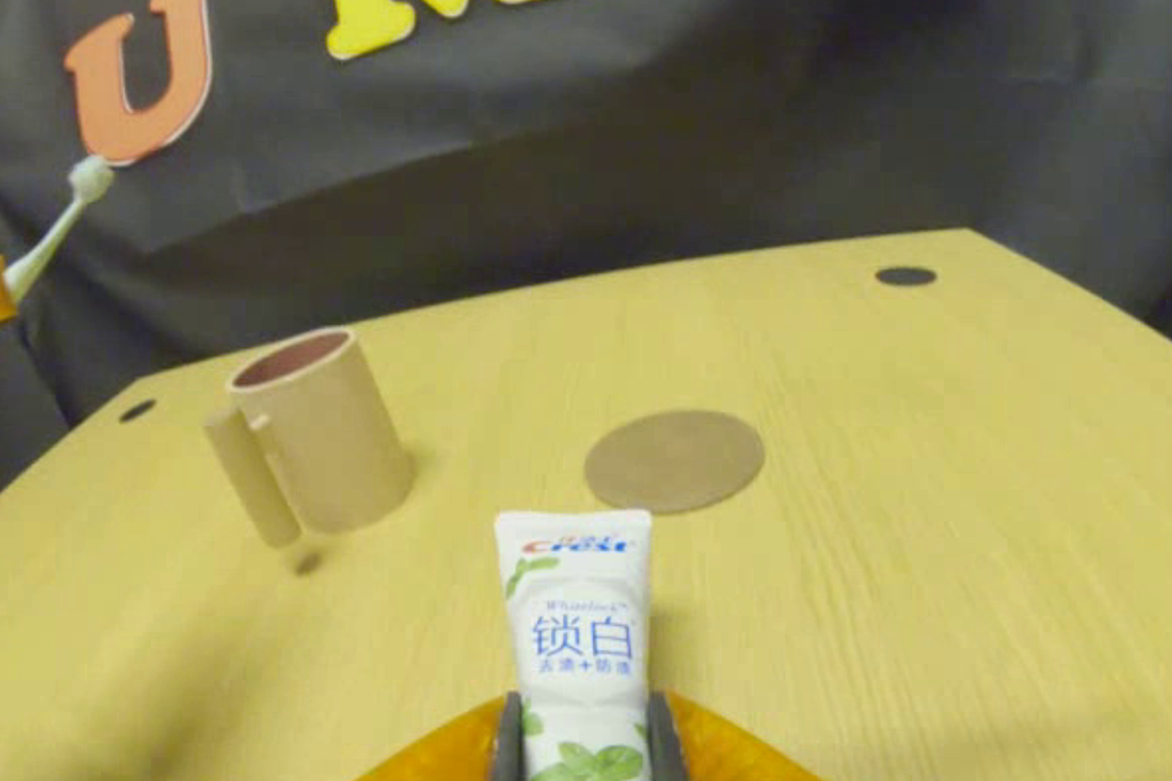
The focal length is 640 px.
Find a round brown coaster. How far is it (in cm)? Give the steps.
Location: (673, 460)
Opposite edges: (588, 483), (761, 440)
Apparent size = √((761 - 588)² + (483 - 440)²) = 178 px
Physical size ≈ 9.1 cm
Distance from the camera = focal length · physical size / apparent size = 640 · 9.1 / 178 = 32.7 cm
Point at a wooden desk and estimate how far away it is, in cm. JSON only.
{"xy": [1014, 567], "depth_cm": 20.2}
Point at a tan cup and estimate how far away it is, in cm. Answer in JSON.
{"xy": [322, 427], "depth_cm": 28.0}
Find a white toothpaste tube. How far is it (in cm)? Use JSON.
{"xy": [578, 686], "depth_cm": 13.0}
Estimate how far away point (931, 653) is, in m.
0.182
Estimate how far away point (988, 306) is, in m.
0.410
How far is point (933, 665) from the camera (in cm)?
17.7
